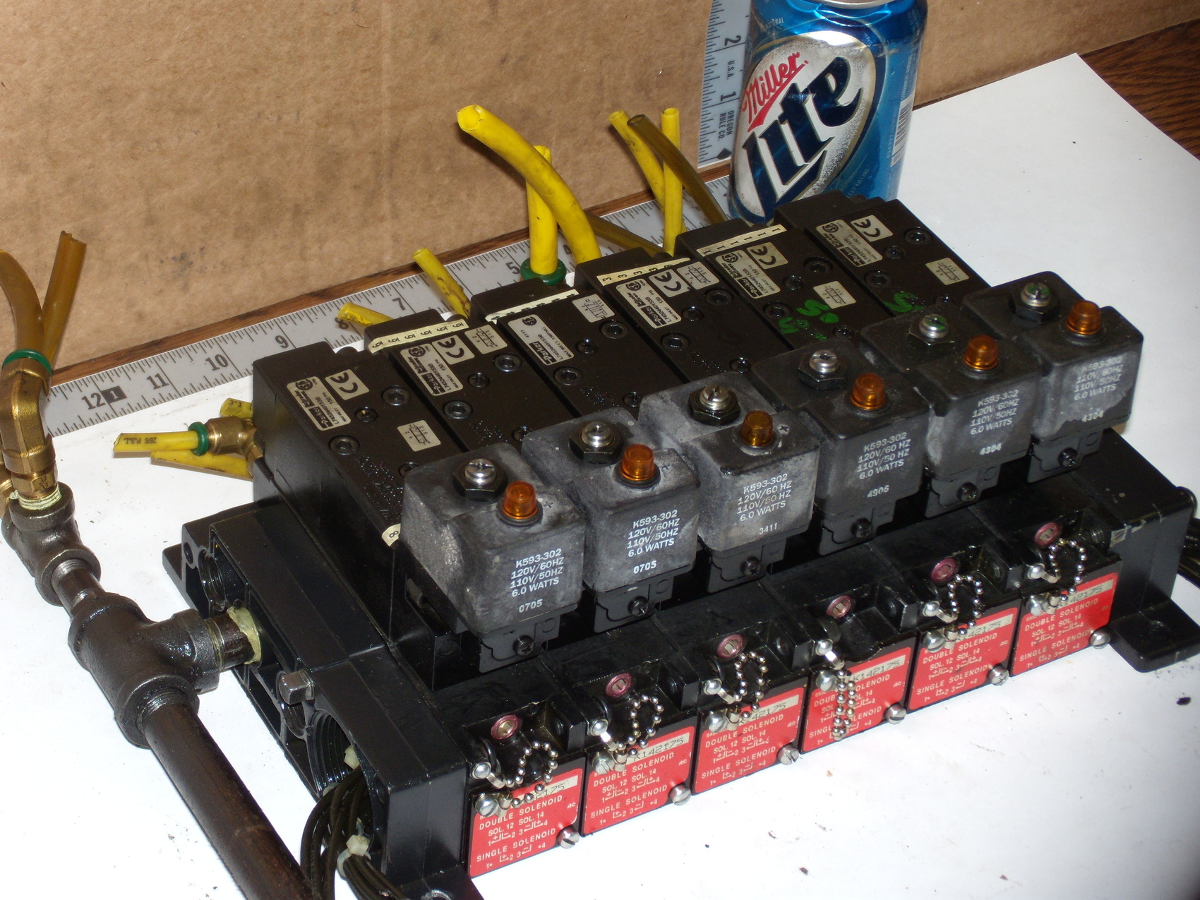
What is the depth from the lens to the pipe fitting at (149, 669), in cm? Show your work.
Edges: (118, 725), (242, 621)
Actual size across the view ≈ 5.3 cm
Apparent size = √((242 - 118)² + (725 - 621)²) = 162 px
Focal length ≈ 2800 px
Distance = focal length × actual size / apparent size = 2800 × 5.3 / 162 = 91.6 cm
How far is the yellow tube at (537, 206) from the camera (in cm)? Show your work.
Edges: (539, 145), (544, 274)
Actual size across the view ≈ 4.5 cm
Apparent size = √((544 - 539)² + (274 - 145)²) = 129 px
Distance = focal length × actual size / apparent size = 2800 × 4.5 / 129 = 97.7 cm
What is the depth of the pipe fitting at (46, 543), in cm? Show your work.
Edges: (16, 499), (56, 605)
Actual size across the view ≈ 3.9 cm
Apparent size = √((56 - 16)² + (605 - 499)²) = 113 px
Distance = focal length × actual size / apparent size = 2800 × 3.9 / 113 = 96.6 cm
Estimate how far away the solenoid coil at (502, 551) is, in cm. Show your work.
Edges: (423, 465), (536, 652)
Actual size across the view ≈ 6.8 cm
Apparent size = √((536 - 423)² + (652 - 465)²) = 218 px
Distance = focal length × actual size / apparent size = 2800 × 6.8 / 218 = 87.3 cm
